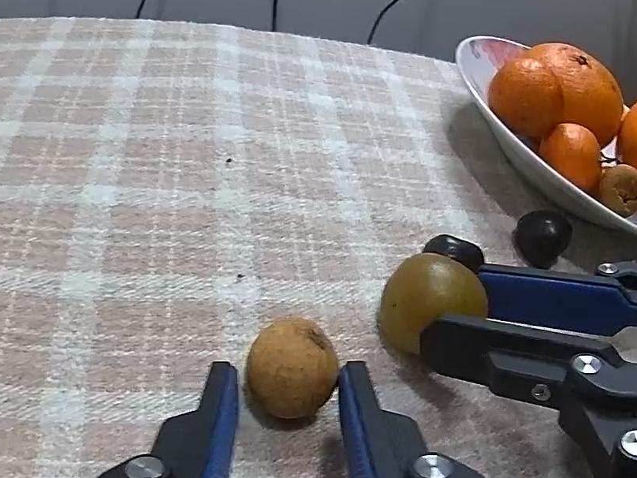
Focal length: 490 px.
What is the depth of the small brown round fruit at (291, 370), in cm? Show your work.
Physical size ≈ 2.7 cm
Edge pixels: (279, 420), (304, 319)
Size in the image = √((304 - 279)² + (420 - 319)²) = 104 px
Distance = focal length · physical size / size in the image = 490 · 2.7 / 104 = 12.7 cm
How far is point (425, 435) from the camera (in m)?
0.132
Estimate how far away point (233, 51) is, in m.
0.245
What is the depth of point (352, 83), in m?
0.255
